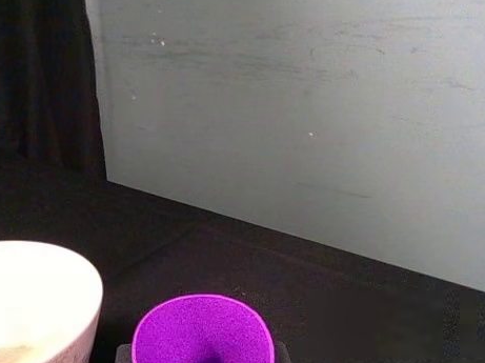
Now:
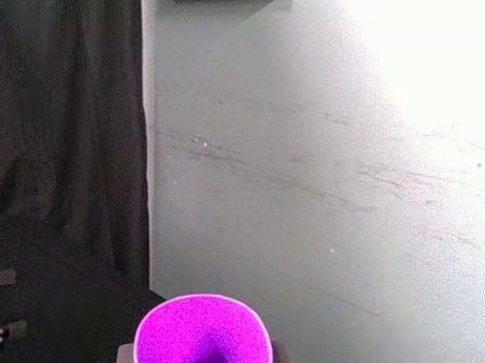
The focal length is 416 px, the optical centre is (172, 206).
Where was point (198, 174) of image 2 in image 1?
[157, 80]
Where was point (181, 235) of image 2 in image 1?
[144, 157]
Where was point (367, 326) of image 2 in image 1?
[355, 213]
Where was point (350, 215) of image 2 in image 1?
[329, 86]
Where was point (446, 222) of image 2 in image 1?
[435, 68]
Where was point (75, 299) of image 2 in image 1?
[21, 193]
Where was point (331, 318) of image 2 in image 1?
[315, 213]
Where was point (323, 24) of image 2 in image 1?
out of view
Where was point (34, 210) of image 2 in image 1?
out of view
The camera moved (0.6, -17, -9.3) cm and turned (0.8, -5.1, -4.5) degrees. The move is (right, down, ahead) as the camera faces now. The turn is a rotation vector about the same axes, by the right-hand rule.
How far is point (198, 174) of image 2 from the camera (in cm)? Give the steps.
In image 1: (157, 80)
Lens distortion: small
Corrected for the turn = (157, 80) rotated by (-0.8, 5.1, 4.5) degrees = (204, 87)
Shift in y = 87 − 174 = -87 px
Pixels from centre = 87 − 206 = -119 px
Depth = (focal length × move down − pixels from centre × move ahead) / shift = (416 × (-17) − (-119) × (-9.3)) / (-87) = (-7072 − 1106.7) / (-87) = -8178.7 / (-87) = 94.0 cm
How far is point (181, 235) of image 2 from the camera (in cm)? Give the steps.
In image 1: (144, 157)
Lens distortion: small
Corrected for the turn = (144, 157) rotated by (-0.8, 5.1, 4.5) degrees = (185, 162)
Shift in y = 162 − 235 = -73 px
Pixels from centre = 162 − 206 = -44 px
Depth = (focal length × move down − pixels from centre × move ahead) / shift = (416 × (-17) − (-44) × (-9.3)) / (-73) = (-7072 − 409.2) / (-73) = -7481.2 / (-73) = 102.5 cm
